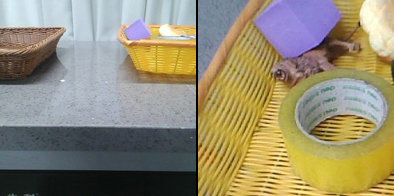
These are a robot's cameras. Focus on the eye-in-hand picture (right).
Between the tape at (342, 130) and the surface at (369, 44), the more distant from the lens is the surface at (369, 44).
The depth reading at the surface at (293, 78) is 0.434 m.
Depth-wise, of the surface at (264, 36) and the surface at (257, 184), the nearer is the surface at (257, 184).
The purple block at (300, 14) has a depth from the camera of 0.440 m.
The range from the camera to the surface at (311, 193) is 0.368 m.
